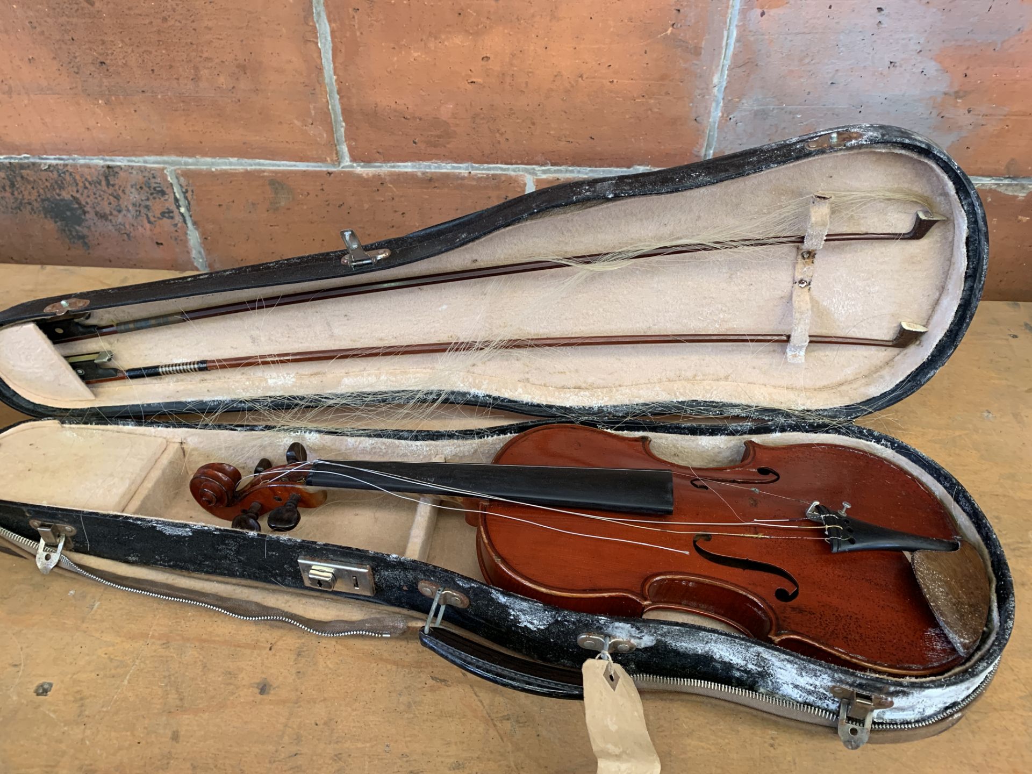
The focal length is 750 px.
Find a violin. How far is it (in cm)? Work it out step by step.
Position in the image: (685, 537)
Opposite edges: (202, 468), (989, 593)
Apparent span = √((989 − 202)² + (593 − 468)²) = 797 px
Actual span ≈ 56.3 cm
Distance from the camera = focal length × actual span / apparent span = 750 × 56.3 / 797 = 53.0 cm
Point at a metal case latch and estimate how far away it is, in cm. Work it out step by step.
Position in the image: (337, 577)
Opposite edges: (297, 565), (374, 585)
Apparent span = √((374 − 297)² + (585 − 565)²) = 80 px
Actual span ≈ 5.6 cm
Distance from the camera = focal length × actual span / apparent span = 750 × 5.6 / 80 = 52.5 cm
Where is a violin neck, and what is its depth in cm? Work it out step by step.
Position in the image: (509, 484)
Opposite edges: (308, 475), (673, 493)
Apparent span = √((673 − 308)² + (493 − 475)²) = 365 px
Actual span ≈ 26.8 cm
Distance from the camera = focal length × actual span / apparent span = 750 × 26.8 / 365 = 55.1 cm
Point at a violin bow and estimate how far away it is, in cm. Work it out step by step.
Position in the image: (436, 279)
Opposite edges: (45, 328), (943, 217)
Apparent span = √((943 − 45)² + (328 − 217)²) = 905 px
Actual span ≈ 74.7 cm
Distance from the camera = focal length × actual span / apparent span = 750 × 74.7 / 905 = 61.9 cm
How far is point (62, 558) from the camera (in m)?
0.57
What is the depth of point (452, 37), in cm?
69.2
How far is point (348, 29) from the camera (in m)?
0.70
